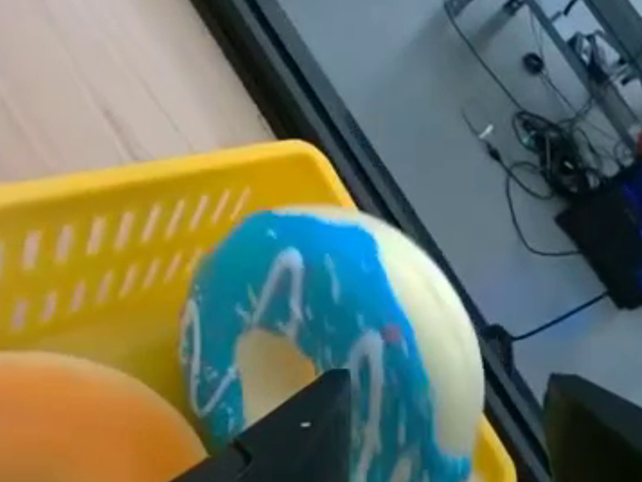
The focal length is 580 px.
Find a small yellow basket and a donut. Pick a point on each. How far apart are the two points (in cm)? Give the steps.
Small yellow basket: pixel (45, 263), depth ≈ 12.7 cm
Donut: pixel (321, 295), depth ≈ 12.5 cm
Gap in the image plane ≈ 6.1 cm
Depth gap = 12.7 - 12.5 = 0.2 cm
Total distance = √(gap in the image plane² + depth gap²) = √(6.1² + 0.2²) = 6.1 cm
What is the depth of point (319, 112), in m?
0.24
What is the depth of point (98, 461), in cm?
12.4
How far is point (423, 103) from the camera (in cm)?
200.0
